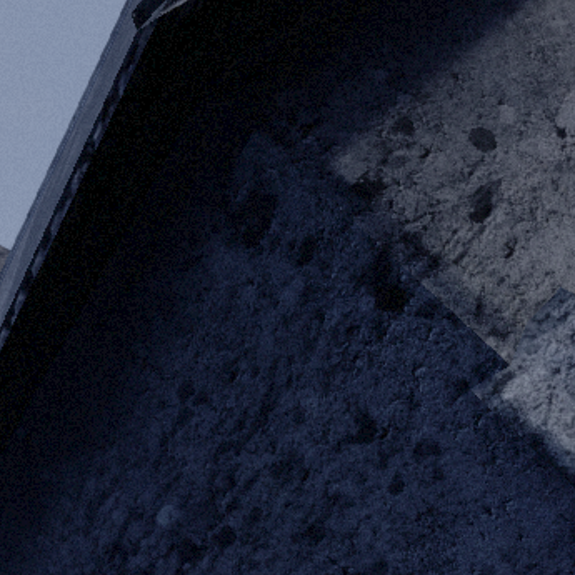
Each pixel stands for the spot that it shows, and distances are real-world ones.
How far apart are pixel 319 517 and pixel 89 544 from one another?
1942mm

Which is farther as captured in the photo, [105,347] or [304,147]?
[105,347]

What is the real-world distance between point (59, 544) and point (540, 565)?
11.4 ft

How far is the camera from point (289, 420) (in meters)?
3.07

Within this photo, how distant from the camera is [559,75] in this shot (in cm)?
312

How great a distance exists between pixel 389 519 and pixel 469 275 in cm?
141

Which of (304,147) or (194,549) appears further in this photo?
(194,549)

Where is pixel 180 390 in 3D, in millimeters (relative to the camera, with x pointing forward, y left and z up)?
(3444, 636, -659)

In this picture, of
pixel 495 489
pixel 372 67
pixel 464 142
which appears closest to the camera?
pixel 495 489

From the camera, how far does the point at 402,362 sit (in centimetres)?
269

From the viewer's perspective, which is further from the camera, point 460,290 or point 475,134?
point 475,134

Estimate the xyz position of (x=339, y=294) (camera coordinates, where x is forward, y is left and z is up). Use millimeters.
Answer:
(2842, -290, -44)

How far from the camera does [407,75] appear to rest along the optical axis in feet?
10.3

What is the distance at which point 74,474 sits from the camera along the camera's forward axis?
4.00 metres

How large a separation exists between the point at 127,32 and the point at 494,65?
182 inches

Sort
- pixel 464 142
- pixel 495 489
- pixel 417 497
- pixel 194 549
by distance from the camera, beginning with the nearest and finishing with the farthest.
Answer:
pixel 495 489
pixel 417 497
pixel 464 142
pixel 194 549

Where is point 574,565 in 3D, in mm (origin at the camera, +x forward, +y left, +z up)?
(2308, -1406, -1372)

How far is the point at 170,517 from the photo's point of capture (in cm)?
359

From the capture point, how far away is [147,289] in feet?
11.5

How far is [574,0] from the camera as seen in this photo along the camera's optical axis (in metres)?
3.37

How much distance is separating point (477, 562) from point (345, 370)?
4.05 feet

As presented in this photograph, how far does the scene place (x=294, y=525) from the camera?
3112 millimetres

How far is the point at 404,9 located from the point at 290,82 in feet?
2.98
